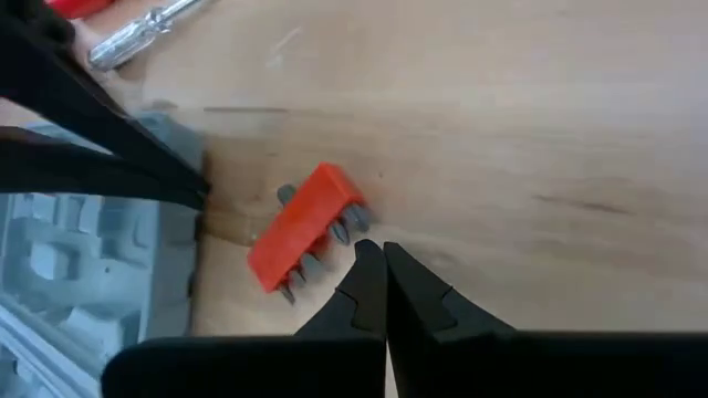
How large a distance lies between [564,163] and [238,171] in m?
0.12

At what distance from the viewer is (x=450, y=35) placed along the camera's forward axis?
0.11 meters

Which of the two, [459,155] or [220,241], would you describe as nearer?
[459,155]

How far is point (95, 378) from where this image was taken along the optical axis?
0.16m

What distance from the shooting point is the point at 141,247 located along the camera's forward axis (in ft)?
0.53

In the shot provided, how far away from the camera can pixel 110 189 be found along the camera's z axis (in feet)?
0.40

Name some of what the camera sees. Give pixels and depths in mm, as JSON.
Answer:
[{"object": "red bit holder", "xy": [306, 234], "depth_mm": 122}]

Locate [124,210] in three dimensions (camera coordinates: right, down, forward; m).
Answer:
(-0.111, 0.005, 0.175)

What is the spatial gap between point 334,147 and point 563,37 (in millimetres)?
74

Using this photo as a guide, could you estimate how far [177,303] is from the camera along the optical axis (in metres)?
0.15

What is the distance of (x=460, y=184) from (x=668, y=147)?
1.81 inches

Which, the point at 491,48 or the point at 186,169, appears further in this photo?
the point at 186,169

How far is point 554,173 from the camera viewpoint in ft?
0.29

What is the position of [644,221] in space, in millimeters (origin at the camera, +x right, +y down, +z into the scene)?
(65, 5, 79)

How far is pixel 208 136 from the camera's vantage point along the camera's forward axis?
0.17 meters

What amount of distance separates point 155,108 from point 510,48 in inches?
7.06

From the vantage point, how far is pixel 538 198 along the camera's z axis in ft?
0.30
